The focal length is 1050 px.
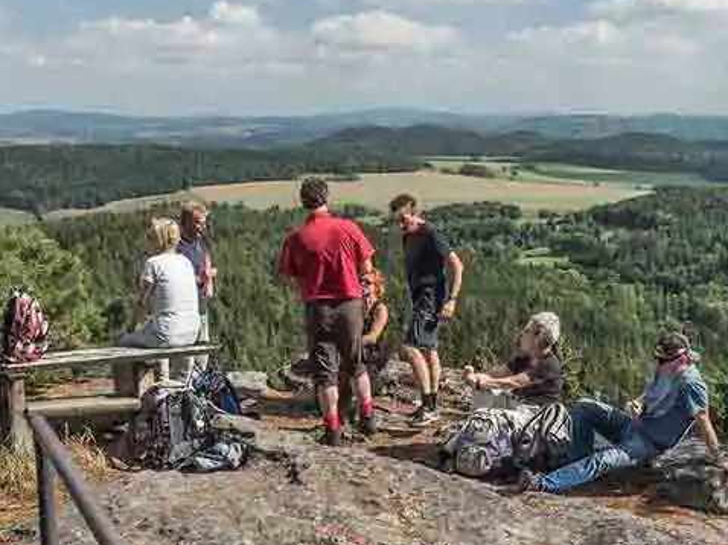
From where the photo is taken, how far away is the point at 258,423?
893 cm

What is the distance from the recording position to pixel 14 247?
16695mm

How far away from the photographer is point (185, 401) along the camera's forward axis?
7.63 metres

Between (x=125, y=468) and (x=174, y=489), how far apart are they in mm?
1197

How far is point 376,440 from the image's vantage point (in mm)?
9704

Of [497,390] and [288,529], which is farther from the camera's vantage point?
[497,390]

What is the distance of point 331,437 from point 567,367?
11509mm

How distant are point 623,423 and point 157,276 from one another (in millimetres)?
3901

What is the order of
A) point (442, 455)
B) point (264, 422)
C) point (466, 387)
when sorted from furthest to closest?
point (466, 387) > point (264, 422) > point (442, 455)

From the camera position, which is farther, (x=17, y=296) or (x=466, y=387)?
(x=466, y=387)

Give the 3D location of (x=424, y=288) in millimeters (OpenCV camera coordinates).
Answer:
(562, 162, 9862)

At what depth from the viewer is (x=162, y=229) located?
8.35 m

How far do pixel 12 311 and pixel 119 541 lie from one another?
5.38 meters

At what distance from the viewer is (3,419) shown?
300 inches

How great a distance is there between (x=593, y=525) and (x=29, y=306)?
4222 mm

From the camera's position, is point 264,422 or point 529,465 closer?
point 529,465

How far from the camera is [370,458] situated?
23.9 feet

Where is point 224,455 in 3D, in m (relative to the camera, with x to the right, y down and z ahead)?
(-0.98, 1.29, 7.27)

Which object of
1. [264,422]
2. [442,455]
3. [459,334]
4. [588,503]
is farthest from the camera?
[459,334]

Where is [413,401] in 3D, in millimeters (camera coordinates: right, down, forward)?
(564, 1475, 11868)

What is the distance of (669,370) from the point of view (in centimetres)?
819

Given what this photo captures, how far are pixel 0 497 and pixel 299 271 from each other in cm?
293

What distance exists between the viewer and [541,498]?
7.23 m
